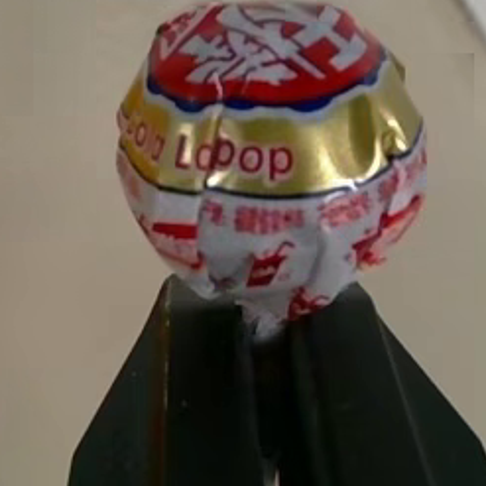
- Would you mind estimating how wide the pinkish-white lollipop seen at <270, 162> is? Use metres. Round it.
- 0.03 m
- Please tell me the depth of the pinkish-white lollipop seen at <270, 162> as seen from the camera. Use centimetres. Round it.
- 7 cm
